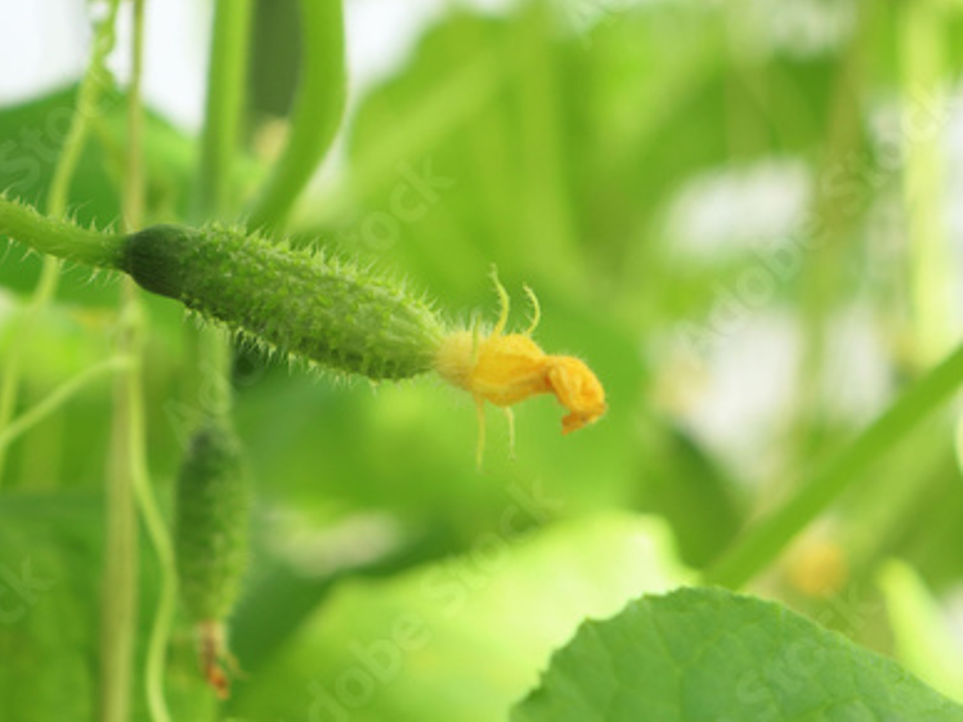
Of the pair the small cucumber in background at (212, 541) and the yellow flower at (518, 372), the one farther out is the small cucumber in background.
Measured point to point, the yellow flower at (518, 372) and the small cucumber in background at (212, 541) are 0.092 m apart.
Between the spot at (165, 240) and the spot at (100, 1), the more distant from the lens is the spot at (100, 1).
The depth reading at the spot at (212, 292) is 0.272 m.
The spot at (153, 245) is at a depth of 0.272 m.
